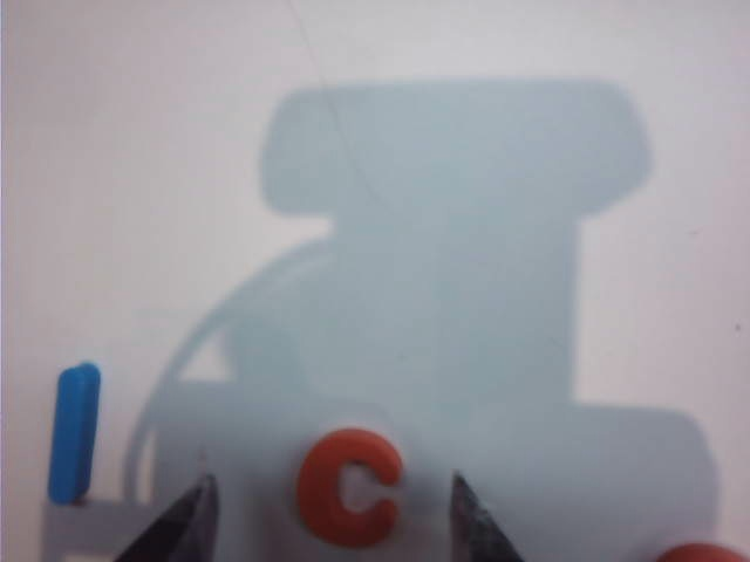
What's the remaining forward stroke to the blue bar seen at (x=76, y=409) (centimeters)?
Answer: around 2.3cm
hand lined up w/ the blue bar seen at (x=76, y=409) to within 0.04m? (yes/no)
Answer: no
